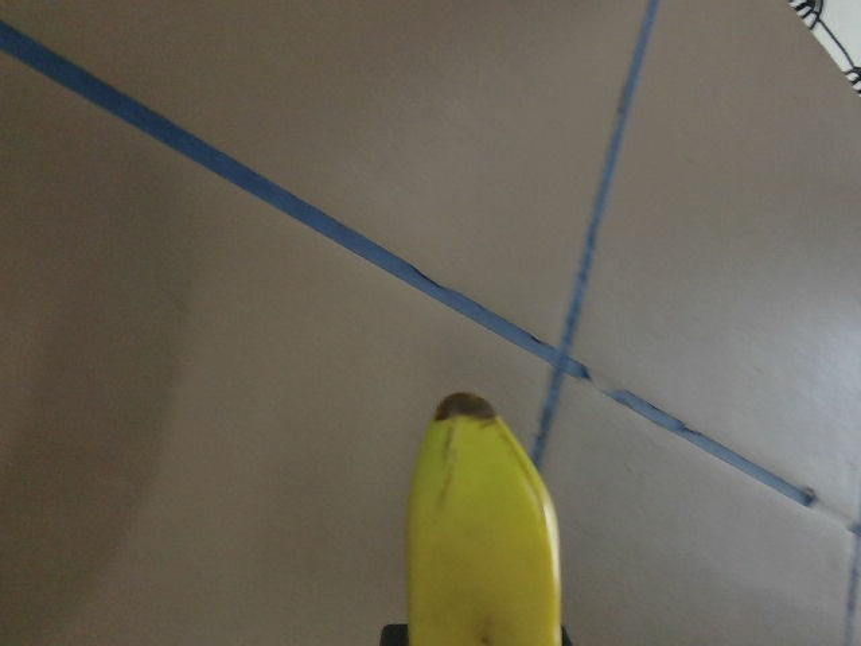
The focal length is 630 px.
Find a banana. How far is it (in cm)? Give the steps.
Pixel: (482, 532)
Edges: (408, 519), (556, 519)
Size in pixels = 556 - 408 = 148 px
Real size ≈ 3.1 cm
Distance = focal length · real size / size in pixels = 630 · 3.1 / 148 = 13.2 cm
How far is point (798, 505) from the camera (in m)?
0.530
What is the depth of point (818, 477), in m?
0.549
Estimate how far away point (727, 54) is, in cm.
49.7
